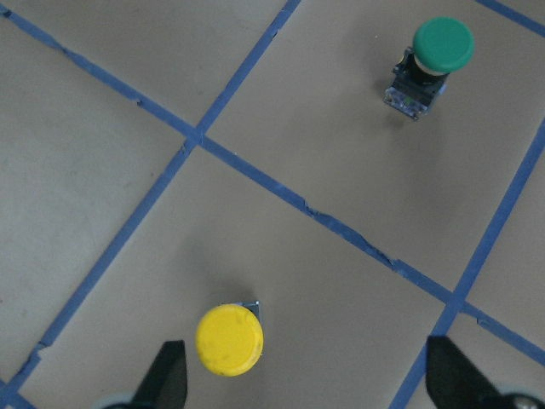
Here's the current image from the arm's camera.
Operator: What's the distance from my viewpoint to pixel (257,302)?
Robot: approx. 29.7 centimetres
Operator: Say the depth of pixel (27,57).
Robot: approx. 34.8 centimetres
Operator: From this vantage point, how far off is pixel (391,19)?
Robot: approx. 33.9 centimetres
